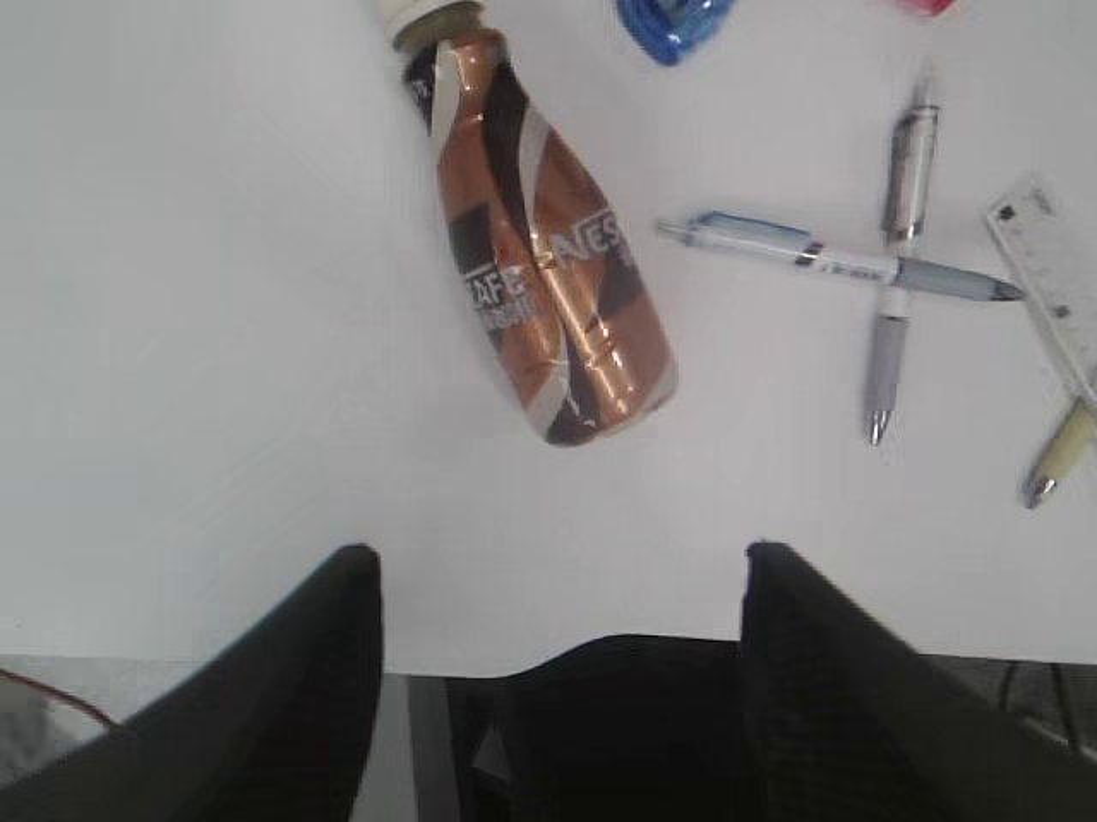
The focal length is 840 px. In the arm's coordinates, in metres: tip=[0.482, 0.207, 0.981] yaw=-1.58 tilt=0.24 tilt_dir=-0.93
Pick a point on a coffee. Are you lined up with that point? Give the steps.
Coffee: at (547, 291)
Going straight down, the gripper lands at: (454, 340)
Offset right in the picture ≈ 0.026 m
Offset up in the picture ≈ 0.026 m
Picture right, in the arm's axes = (cos(yaw), sin(yaw)) = (cos(-1.58), sin(-1.58)) = (-0.009, -1.000)
Picture up, in the arm's axes = (-sin(yaw), cos(yaw)) = (1.000, -0.009)
Move = offset right × picture right + offset up × picture up = 0.026 × (-0.009, -1.000) + 0.026 × (1.000, -0.009) = (0.026, -0.026) m
New position = tip + move = (0.482, 0.207) + (0.026, -0.026) = (0.508, 0.181) m
Distance to move = √(0.026² + (-0.026)²) = 0.037 m
Lined up (within 0.02 m)? 0.037 ≥ 0.02, so no
